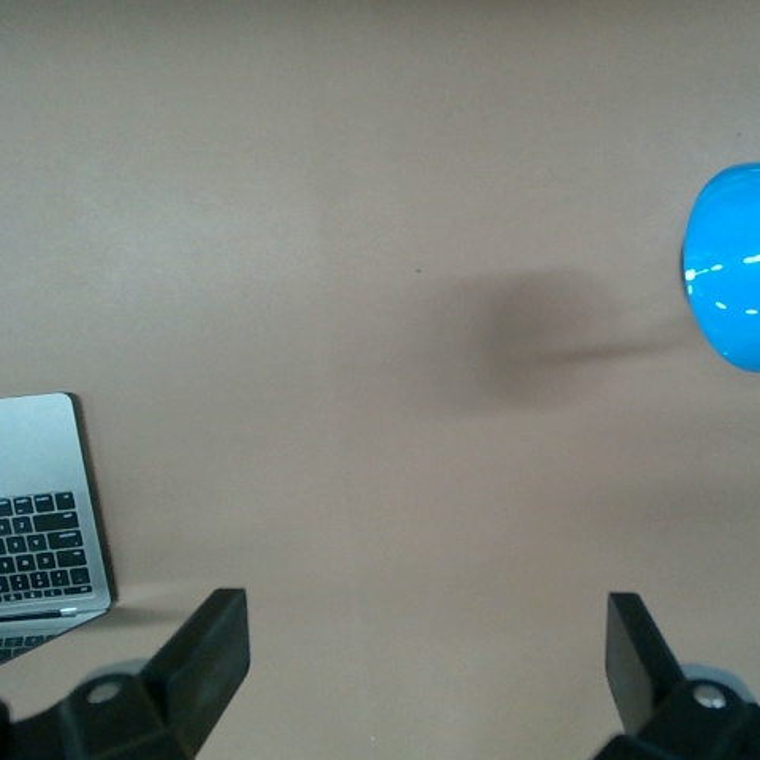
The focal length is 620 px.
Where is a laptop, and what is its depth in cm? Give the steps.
Location: (37, 581)
Edges: (37, 645), (38, 396)
Size in the image = √((38 − 37)² + (645 − 396)²) = 249 px
Physical size ≈ 24.1 cm
Distance = focal length × physical size / size in the image = 620 × 24.1 / 249 = 60.0 cm
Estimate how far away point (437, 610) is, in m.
0.595
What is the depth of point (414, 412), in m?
0.571
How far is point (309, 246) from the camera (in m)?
0.549
